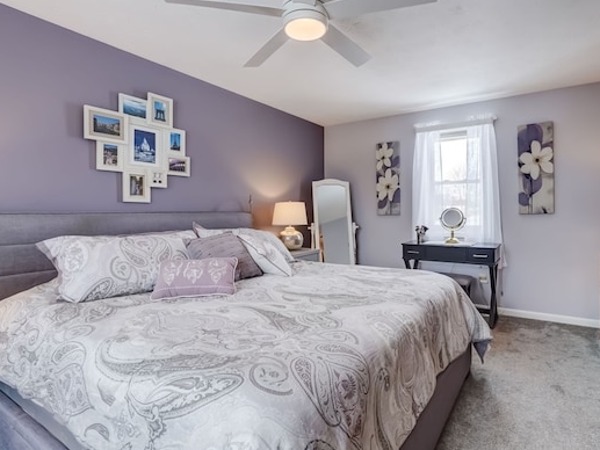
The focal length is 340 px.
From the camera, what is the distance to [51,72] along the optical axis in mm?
2340

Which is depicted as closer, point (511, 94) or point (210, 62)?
point (210, 62)

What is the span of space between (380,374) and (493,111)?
3.65 meters

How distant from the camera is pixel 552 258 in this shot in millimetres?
3413

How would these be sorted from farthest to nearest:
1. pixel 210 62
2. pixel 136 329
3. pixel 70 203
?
pixel 210 62 > pixel 70 203 > pixel 136 329

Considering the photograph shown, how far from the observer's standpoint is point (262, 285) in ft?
6.85

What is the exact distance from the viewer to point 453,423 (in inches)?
72.9

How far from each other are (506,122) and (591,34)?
1.36m

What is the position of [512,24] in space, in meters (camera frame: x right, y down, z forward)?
(1.41, -1.33, 2.19)

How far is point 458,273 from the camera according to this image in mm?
4021

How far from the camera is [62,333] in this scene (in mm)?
1352

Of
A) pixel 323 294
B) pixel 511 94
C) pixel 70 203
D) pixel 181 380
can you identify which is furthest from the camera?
pixel 511 94

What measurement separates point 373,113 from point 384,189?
0.99 metres

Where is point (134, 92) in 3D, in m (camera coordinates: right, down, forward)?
(-1.29, -1.04, 2.77)

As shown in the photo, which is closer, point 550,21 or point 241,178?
point 550,21

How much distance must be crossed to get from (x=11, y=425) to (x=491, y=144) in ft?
14.1

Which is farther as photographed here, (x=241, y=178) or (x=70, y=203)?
(x=241, y=178)

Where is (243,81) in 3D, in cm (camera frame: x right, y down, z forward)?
(-53, -136, 330)

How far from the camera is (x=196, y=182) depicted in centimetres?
324

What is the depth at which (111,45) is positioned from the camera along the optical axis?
8.65 feet

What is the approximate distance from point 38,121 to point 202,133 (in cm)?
127

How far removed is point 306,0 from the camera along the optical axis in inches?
67.0

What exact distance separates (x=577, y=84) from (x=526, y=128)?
563 mm
